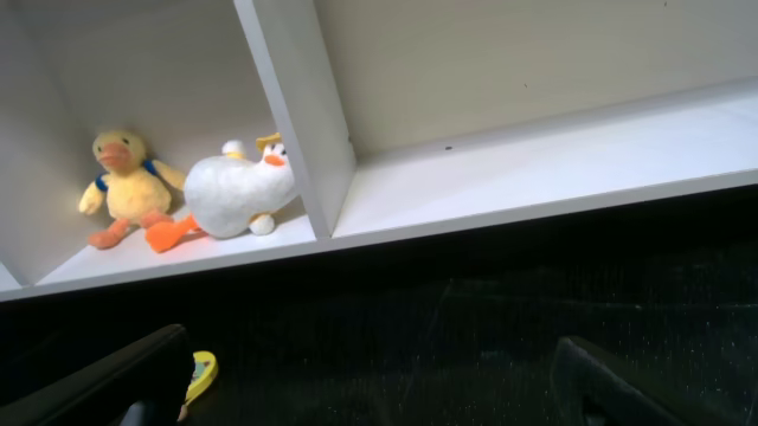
lateral correction for the white bird plush at column 238, row 189	Left.
TCP lateral offset to the yellow duck plush at column 130, row 187	11.1in to the left.
fingertip plane to the white bird plush at column 238, row 189	9.3in.
